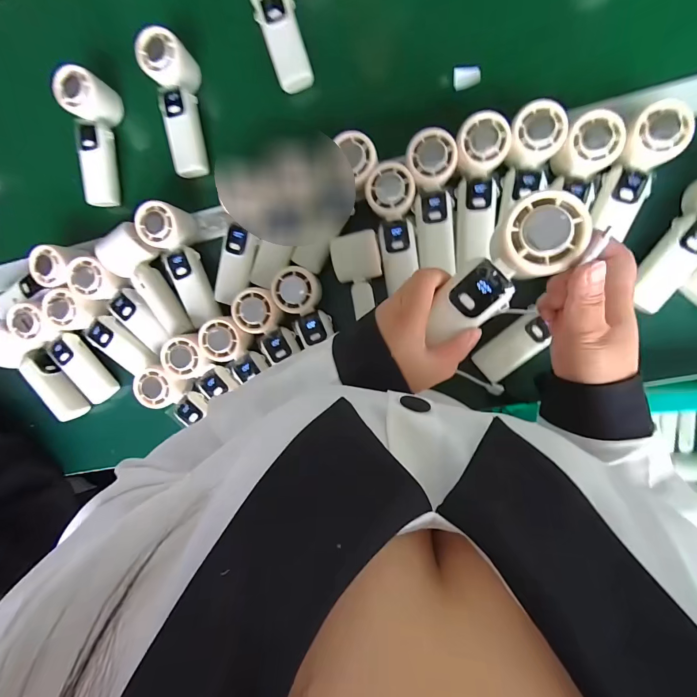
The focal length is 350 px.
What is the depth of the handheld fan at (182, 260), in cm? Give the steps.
Edges: (148, 201), (219, 316)
True size ~ 18.5 cm
Size in the image = sqrt((219 - 148)**2 + (316 - 201)**2) = 135 px
Distance = focal length * true size / size in the image = 350 * 18.5 / 135 = 48.0 cm
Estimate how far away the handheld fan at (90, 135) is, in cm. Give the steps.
Edges: (74, 64), (118, 206)
True size ~ 21.0 cm
Size in the image = sqrt((118 - 74)**2 + (206 - 64)**2) = 149 px
Distance = focal length * true size / size in the image = 350 * 21.0 / 149 = 49.3 cm
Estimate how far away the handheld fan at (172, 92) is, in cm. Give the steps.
Edges: (154, 25), (206, 175)
True size ~ 21.4 cm
Size in the image = sqrt((206 - 154)**2 + (175 - 25)**2) = 159 px
Distance = focal length * true size / size in the image = 350 * 21.4 / 159 = 47.1 cm
